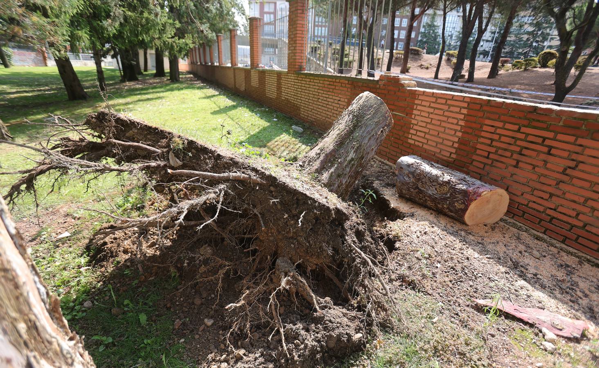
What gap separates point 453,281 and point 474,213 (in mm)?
1047

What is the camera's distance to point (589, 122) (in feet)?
8.77

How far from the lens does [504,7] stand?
14.8 m

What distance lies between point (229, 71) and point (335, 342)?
14893 millimetres

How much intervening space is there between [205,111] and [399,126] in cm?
687

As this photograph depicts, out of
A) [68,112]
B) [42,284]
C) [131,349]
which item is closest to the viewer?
[42,284]

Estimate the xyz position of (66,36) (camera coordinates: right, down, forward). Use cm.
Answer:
(-623, -394, 720)

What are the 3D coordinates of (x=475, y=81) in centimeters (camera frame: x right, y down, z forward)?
(1117, -648, 1711)

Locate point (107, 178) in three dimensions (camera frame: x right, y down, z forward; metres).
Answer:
(-3.45, -0.11, 4.85)

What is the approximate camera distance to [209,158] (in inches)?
103

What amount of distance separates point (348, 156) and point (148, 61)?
36.1 meters

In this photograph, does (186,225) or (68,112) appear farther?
(68,112)

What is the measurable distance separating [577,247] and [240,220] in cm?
355

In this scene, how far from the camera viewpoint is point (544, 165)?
9.93ft

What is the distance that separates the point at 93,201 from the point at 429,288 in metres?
4.67

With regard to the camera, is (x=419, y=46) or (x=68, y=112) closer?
(x=68, y=112)

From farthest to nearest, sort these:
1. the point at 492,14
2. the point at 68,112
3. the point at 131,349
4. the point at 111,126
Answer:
the point at 492,14
the point at 68,112
the point at 111,126
the point at 131,349

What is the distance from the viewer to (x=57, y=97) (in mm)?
12250

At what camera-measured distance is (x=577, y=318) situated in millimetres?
2197

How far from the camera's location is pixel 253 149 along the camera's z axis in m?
4.51

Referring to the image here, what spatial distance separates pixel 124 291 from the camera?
2.62 meters

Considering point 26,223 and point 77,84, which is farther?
point 77,84

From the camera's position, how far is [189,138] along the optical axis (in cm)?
269
